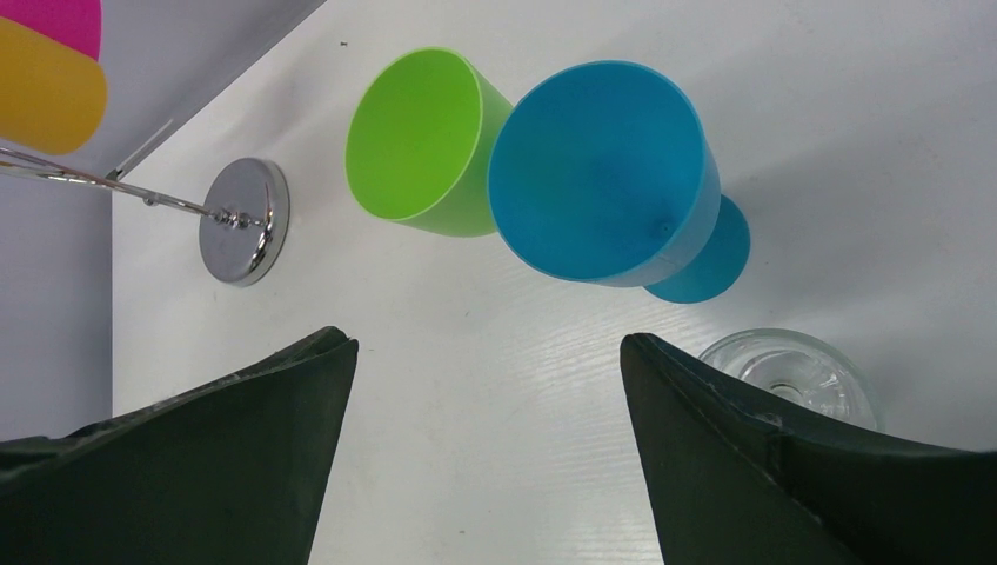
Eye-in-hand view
Q1. Seen from the camera, does reaching the blue cup seen at (614, 214) from its left put the hand between the green cup seen at (430, 114) and the blue cup seen at (614, 214)?
A1. yes

Q2. Relative to the blue cup seen at (614, 214), is a leftward gripper move in the camera view a move away from or toward it?
A2. away from

